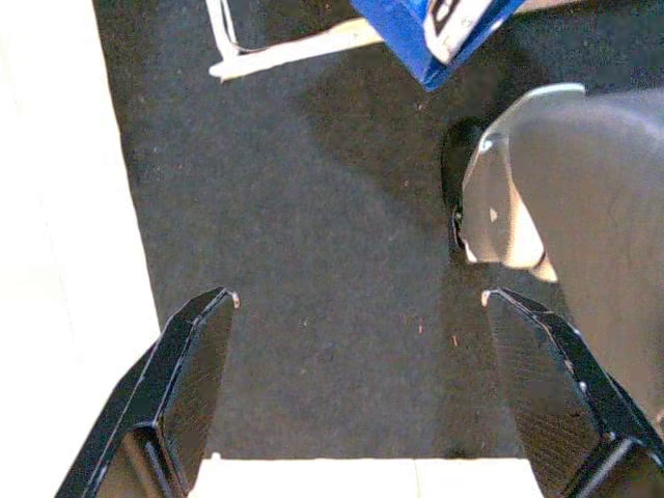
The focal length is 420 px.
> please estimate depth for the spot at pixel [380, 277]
about 62.0 cm
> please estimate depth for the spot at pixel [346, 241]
about 61.5 cm
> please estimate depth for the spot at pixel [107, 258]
about 67.0 cm
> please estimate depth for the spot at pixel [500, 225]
about 25.5 cm
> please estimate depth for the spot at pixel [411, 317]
about 62.8 cm
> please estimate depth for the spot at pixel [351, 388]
about 66.5 cm
